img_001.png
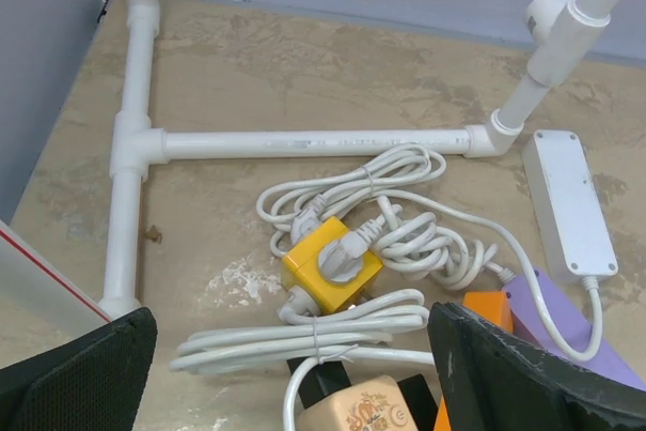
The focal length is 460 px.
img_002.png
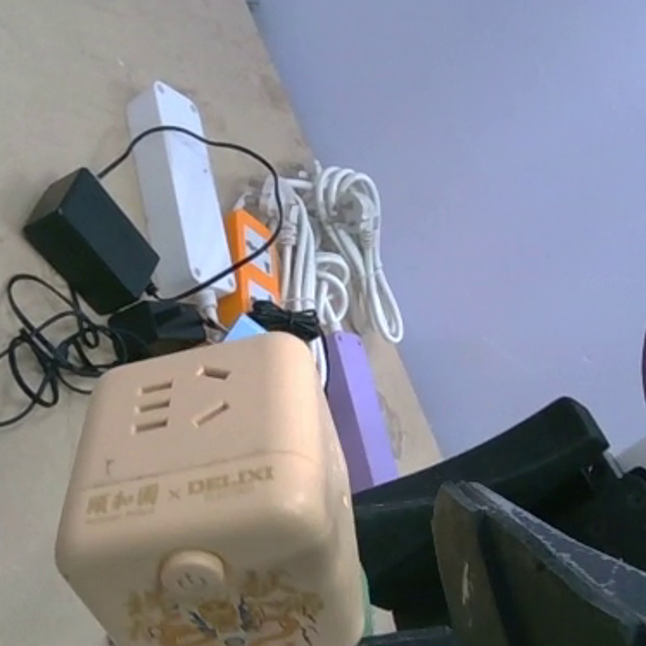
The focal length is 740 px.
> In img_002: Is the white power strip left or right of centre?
left
